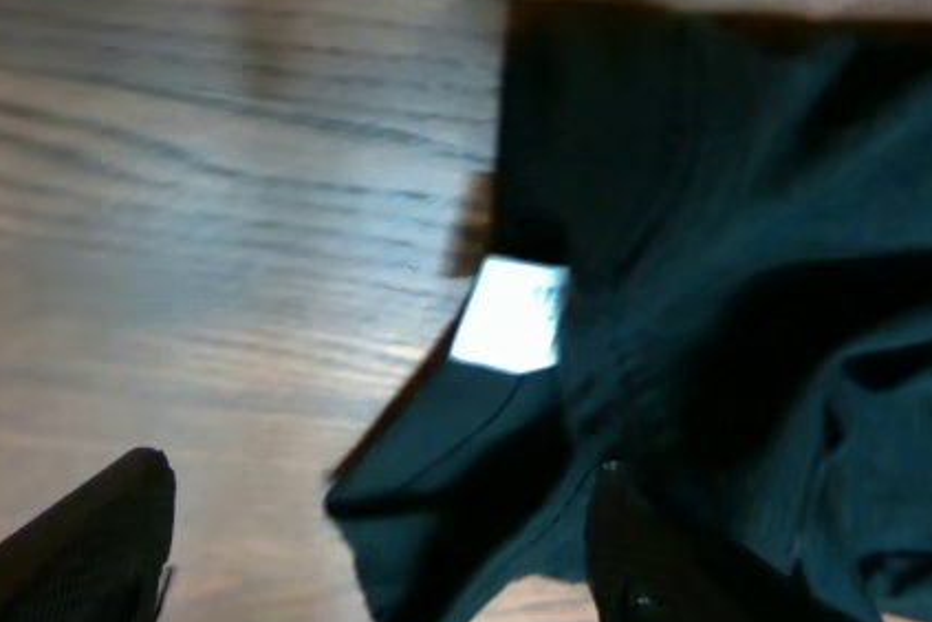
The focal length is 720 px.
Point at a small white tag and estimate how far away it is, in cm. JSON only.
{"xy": [507, 327], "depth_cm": 14.0}
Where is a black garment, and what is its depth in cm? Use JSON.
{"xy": [807, 206], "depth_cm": 12.5}
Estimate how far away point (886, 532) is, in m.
0.174
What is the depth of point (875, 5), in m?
0.109
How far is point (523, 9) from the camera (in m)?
0.108
